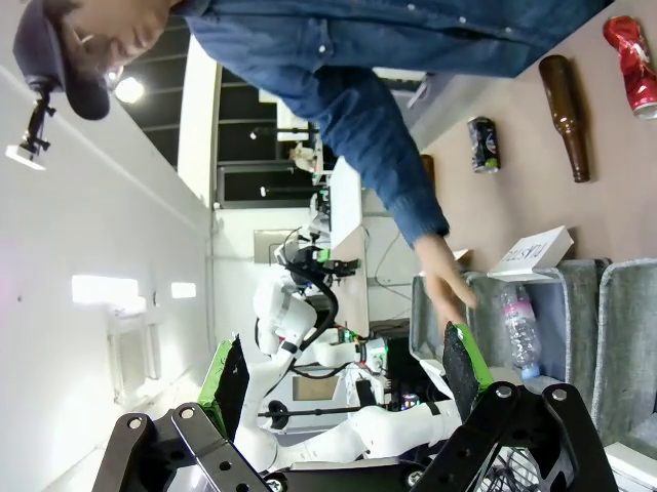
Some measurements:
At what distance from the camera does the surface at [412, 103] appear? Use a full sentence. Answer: The range from the camera to the surface at [412, 103] is 127.4 in.
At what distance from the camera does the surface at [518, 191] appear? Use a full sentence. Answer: The range from the camera to the surface at [518, 191] is 24.8 in.
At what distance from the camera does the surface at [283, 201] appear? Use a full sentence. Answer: The range from the camera to the surface at [283, 201] is 221.5 in.
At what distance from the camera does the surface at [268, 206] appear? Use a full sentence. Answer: The range from the camera to the surface at [268, 206] is 219.9 in.
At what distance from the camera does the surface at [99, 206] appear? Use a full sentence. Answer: The range from the camera to the surface at [99, 206] is 89.2 in.
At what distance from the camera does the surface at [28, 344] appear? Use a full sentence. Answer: The range from the camera to the surface at [28, 344] is 53.8 in.
